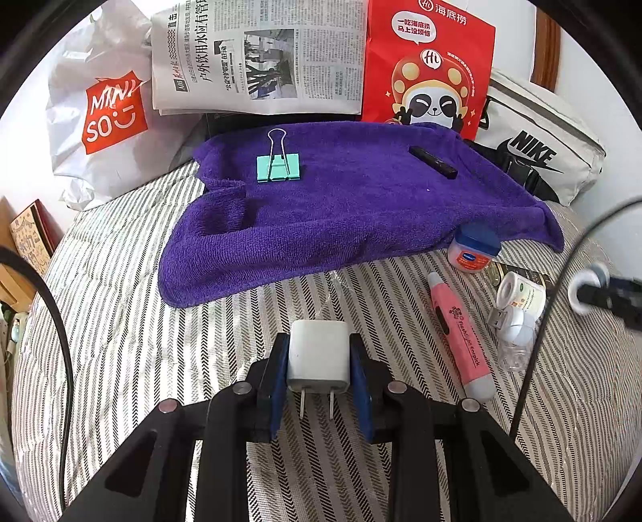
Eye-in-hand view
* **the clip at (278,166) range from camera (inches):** 8.6
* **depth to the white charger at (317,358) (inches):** 3.8
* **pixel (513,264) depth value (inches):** 6.7
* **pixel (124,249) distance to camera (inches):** 6.8
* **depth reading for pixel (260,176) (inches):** 8.6
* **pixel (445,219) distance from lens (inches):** 5.7
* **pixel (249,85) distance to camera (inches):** 8.2
